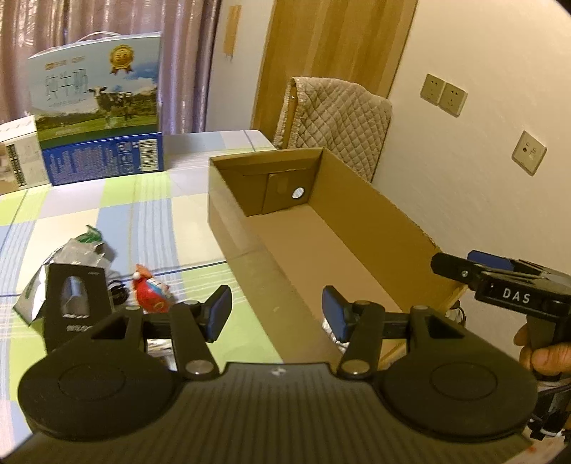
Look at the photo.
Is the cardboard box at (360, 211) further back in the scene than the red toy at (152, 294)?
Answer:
yes
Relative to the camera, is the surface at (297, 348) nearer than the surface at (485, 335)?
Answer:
yes
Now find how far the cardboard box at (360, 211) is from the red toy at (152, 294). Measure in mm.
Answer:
332
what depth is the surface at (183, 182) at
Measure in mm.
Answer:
519
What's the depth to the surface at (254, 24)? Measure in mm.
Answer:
655
